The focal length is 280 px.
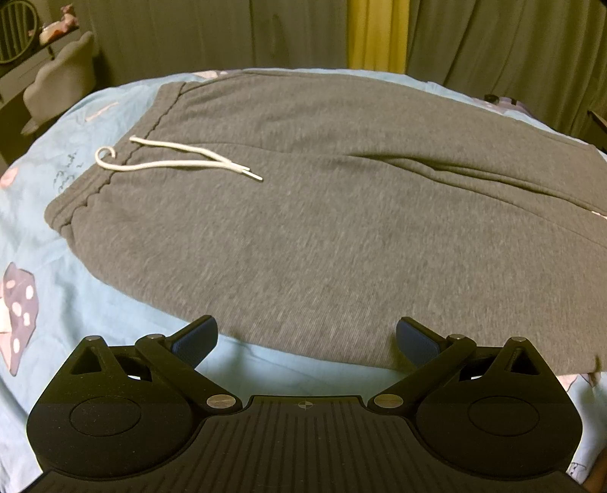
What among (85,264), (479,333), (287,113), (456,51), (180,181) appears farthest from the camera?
(456,51)

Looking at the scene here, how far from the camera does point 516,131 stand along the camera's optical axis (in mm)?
341

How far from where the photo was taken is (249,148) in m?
0.299

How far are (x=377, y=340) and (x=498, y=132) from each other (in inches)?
14.99

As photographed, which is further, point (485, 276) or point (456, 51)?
point (456, 51)

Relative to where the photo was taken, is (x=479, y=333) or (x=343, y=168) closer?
(x=479, y=333)

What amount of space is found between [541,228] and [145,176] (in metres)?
0.465

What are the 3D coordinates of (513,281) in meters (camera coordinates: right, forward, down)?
(0.199, 0.213, 0.025)

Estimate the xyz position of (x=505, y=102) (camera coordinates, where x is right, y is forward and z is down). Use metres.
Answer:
(0.891, 0.872, -0.670)

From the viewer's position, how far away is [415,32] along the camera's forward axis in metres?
0.772

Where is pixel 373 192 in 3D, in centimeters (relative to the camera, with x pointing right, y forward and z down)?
(6.8, 26.5, -6.0)

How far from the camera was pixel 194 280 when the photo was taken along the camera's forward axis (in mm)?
217

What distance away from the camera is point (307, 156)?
29.3 cm

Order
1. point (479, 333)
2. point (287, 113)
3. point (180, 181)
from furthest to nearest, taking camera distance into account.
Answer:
1. point (287, 113)
2. point (180, 181)
3. point (479, 333)

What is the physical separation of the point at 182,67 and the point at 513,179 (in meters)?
1.398

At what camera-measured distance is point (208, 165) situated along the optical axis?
0.281 meters

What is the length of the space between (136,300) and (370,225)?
0.217 metres

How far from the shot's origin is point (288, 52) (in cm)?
94.7

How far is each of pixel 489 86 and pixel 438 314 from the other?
3.988ft

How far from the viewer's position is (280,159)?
29.3cm

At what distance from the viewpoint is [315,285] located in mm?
210

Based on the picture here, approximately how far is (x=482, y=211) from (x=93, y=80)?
171.6 cm

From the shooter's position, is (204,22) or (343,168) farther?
(204,22)
